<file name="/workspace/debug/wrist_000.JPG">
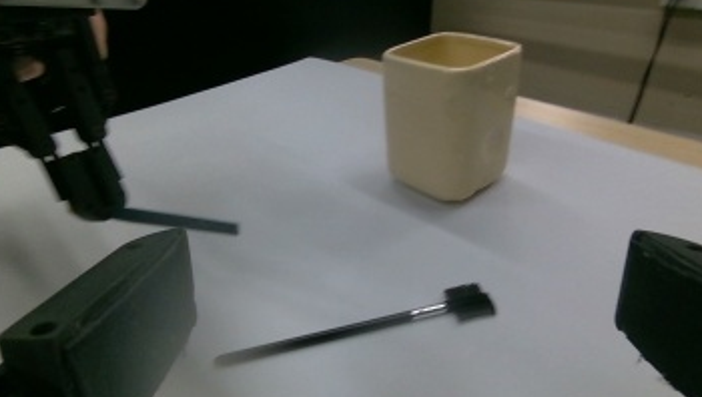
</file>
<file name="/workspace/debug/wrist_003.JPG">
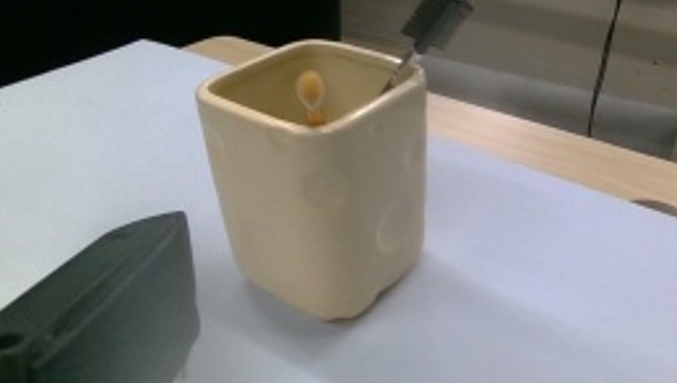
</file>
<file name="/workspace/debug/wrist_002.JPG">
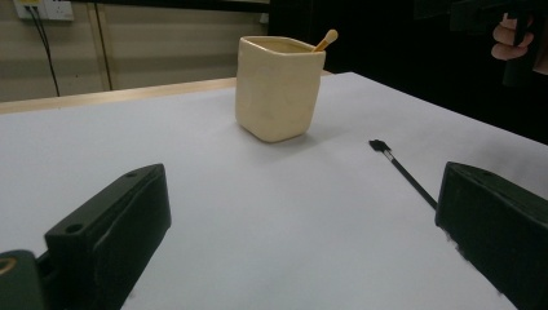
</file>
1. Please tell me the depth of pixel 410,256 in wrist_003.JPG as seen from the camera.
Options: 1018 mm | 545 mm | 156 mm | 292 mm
292 mm
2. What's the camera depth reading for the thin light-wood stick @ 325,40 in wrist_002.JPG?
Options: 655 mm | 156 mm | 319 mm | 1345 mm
319 mm
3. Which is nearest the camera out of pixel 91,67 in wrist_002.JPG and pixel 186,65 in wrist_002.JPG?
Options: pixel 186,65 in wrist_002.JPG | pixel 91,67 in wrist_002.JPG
pixel 91,67 in wrist_002.JPG
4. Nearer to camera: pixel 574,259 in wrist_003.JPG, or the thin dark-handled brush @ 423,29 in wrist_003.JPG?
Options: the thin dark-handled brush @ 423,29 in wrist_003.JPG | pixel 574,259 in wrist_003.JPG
the thin dark-handled brush @ 423,29 in wrist_003.JPG
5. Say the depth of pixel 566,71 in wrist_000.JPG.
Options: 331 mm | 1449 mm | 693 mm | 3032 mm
1449 mm
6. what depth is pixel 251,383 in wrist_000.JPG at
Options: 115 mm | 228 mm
228 mm
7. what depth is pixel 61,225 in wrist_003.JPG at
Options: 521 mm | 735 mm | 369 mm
369 mm
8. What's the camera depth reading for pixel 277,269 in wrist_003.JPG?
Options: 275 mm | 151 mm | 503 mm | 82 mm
275 mm
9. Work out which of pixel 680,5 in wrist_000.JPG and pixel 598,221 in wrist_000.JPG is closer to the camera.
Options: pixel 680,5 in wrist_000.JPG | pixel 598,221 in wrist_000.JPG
pixel 598,221 in wrist_000.JPG
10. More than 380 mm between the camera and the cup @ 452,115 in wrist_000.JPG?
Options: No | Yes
No
